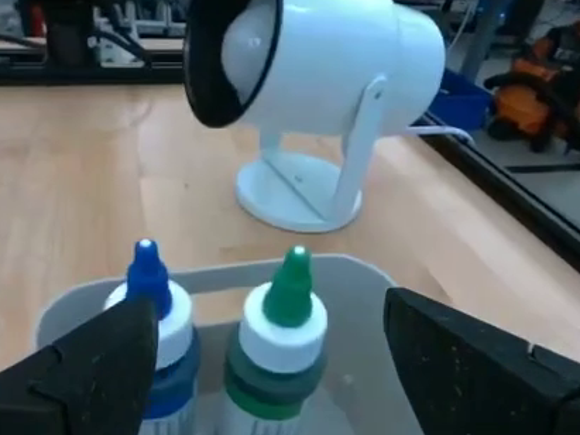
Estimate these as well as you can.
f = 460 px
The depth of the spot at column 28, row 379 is 6 centimeters.
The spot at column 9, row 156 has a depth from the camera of 37 centimeters.
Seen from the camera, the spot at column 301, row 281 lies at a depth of 13 centimeters.
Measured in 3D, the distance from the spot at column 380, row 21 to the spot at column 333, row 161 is 18 centimeters.
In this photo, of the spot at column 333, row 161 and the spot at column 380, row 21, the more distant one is the spot at column 333, row 161.
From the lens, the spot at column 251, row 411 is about 15 centimeters away.
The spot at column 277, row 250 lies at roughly 33 centimeters from the camera.
